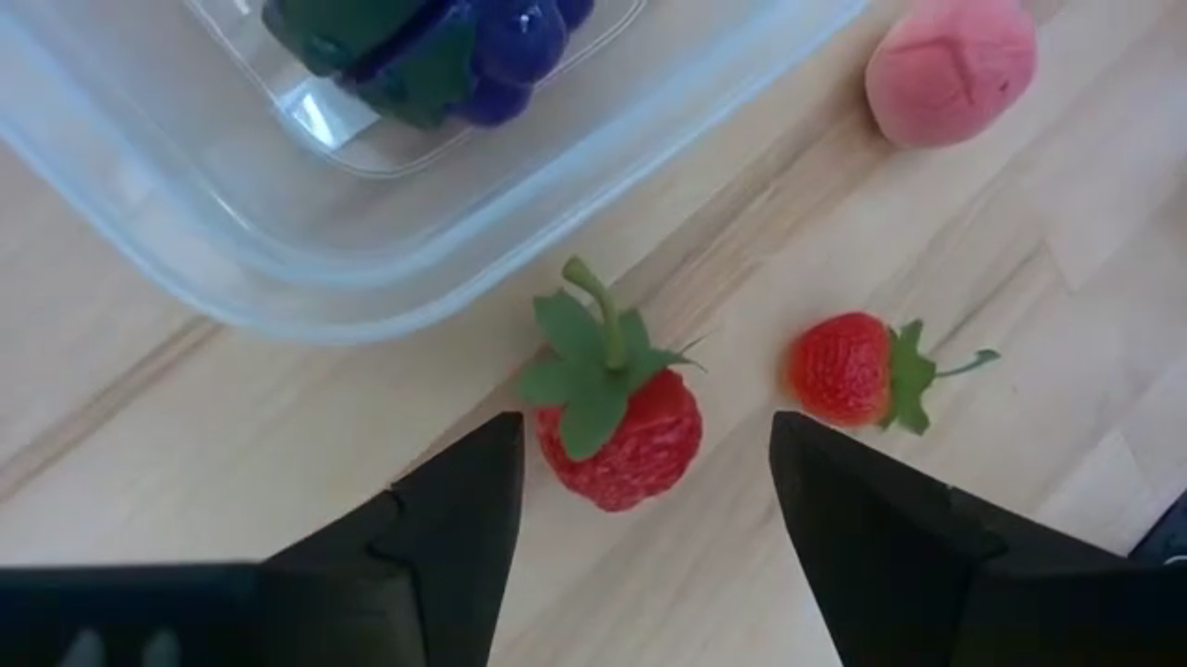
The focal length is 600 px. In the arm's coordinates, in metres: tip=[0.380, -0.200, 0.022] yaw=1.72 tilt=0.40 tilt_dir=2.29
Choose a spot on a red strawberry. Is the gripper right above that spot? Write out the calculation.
Red strawberry: pixel (622, 430)
Going straight down, the gripper lands at: (650, 441)
Gap right in the image ≈ -0.006 m
Gap up in the image ≈ 0.002 m
Image right, in the arm's axes = (cos(yaw), sin(yaw)) = (cos(1.72), sin(1.72)) = (-0.149, 0.989)
Image up, in the arm's axes = (-sin(yaw), cos(yaw)) = (-0.989, -0.149)
Move = gap right × image right + gap up × image up = -0.006 × (-0.149, 0.989) + 0.002 × (-0.989, -0.149) = (-0.001, -0.006) m
Goal = tip + move = (0.380, -0.200) + (-0.001, -0.006) = (0.379, -0.206) m
Length of the move = √((-0.001)² + (-0.006)²) = 0.006 m
Lined up (within 0.02 m)? 0.006 < 0.02, so yes
